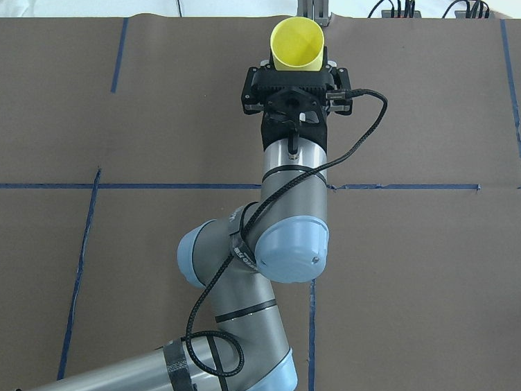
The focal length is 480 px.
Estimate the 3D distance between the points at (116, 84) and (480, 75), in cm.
73.7
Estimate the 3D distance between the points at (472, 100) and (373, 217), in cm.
32.7
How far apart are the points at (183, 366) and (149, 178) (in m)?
0.484
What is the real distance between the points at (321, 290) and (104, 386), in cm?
40.1
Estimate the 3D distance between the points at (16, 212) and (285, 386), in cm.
63.8
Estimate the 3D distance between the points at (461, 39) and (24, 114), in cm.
89.6
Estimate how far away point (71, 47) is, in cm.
101.4
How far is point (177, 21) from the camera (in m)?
1.028
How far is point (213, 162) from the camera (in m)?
0.914
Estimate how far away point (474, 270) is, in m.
0.845
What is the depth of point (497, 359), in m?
0.790
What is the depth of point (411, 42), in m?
1.016
